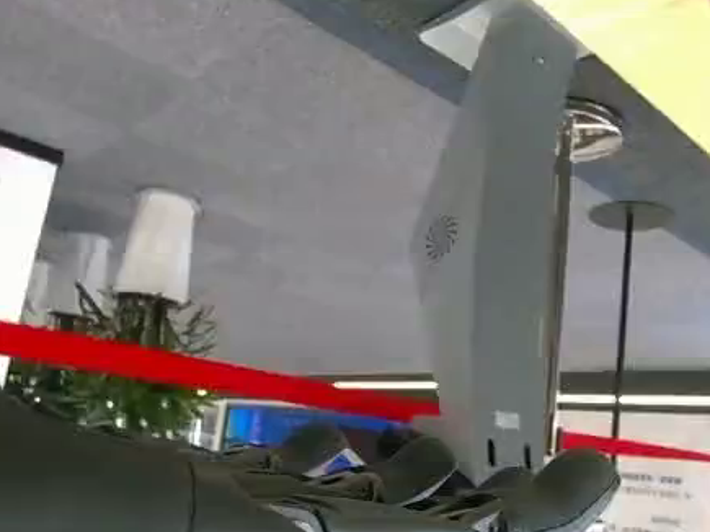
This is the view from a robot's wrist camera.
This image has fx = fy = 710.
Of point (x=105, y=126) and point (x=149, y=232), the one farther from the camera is point (x=149, y=232).
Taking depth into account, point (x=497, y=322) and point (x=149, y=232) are 195 centimetres apart.
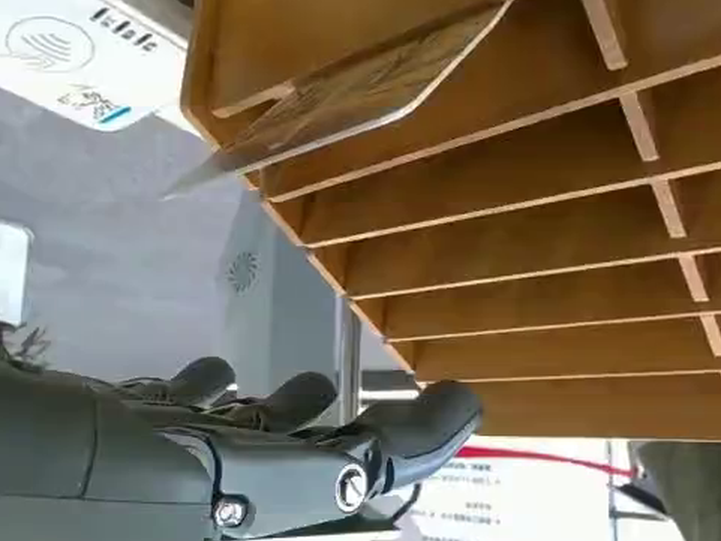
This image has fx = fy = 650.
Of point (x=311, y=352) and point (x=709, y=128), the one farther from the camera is point (x=311, y=352).
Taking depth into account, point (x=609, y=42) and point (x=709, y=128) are 3 centimetres apart.
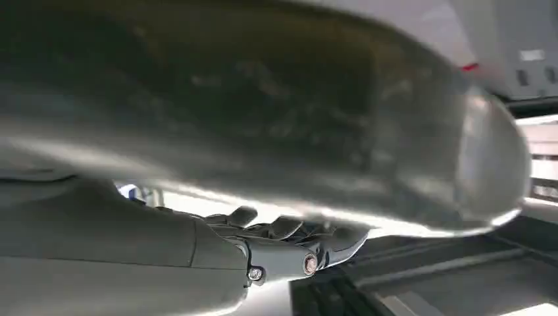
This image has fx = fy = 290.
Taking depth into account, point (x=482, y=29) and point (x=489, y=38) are 4 centimetres apart.
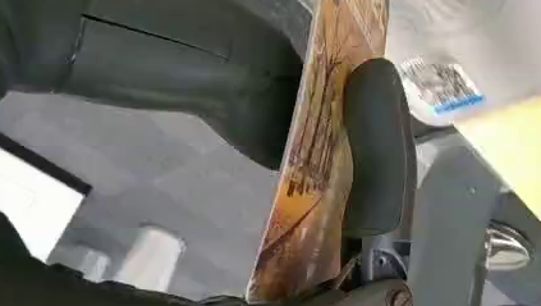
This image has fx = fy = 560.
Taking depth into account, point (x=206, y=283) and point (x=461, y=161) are 239 centimetres apart.
